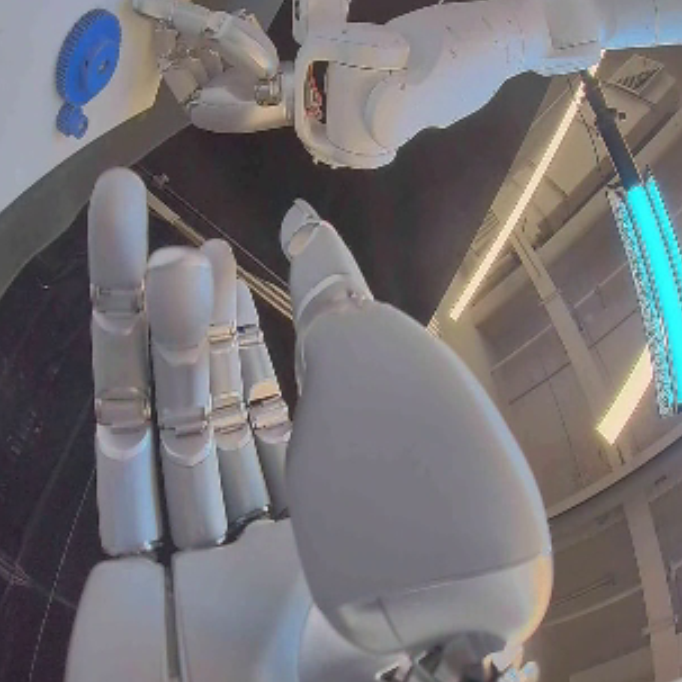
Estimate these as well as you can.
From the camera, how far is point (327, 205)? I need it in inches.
Close to 46.1in.
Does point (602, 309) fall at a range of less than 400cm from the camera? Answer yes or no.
yes
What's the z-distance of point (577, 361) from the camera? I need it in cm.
Its depth is about 175.0cm.
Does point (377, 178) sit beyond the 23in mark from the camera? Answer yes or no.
yes
